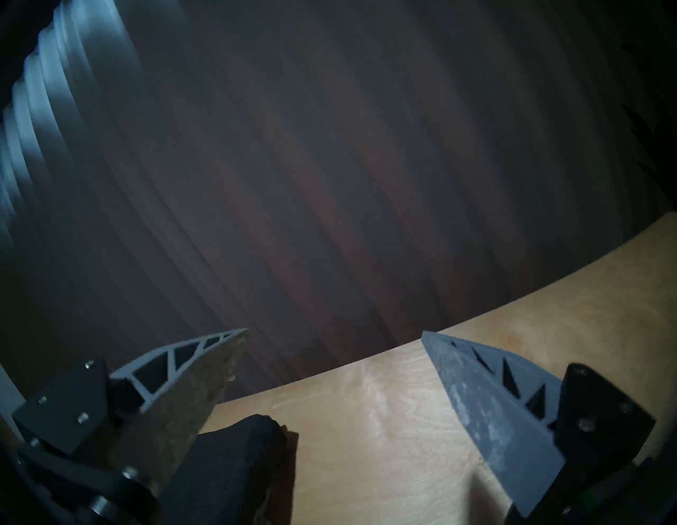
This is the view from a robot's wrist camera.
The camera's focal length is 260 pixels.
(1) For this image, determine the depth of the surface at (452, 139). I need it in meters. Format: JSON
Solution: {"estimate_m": 0.688}
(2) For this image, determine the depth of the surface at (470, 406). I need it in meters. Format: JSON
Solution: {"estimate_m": 0.073}
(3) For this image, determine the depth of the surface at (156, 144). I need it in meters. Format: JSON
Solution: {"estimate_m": 0.839}
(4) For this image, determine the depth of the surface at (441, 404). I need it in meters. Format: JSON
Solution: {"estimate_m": 0.266}
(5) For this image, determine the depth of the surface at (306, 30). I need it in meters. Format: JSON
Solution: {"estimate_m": 0.628}
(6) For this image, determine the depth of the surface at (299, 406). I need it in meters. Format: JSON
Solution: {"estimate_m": 0.390}
